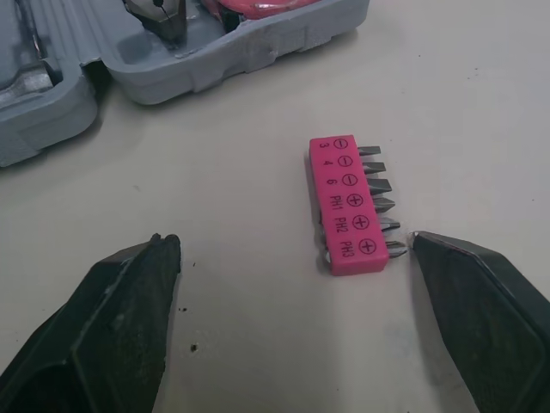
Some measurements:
Planning a pinch grasp: is the pink bit holder narrower than the 40 mm finger gap?
Yes.
